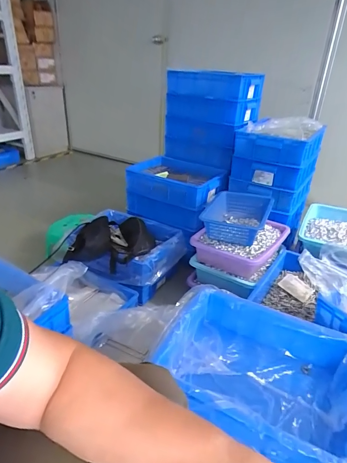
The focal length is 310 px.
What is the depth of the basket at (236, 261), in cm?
126.6
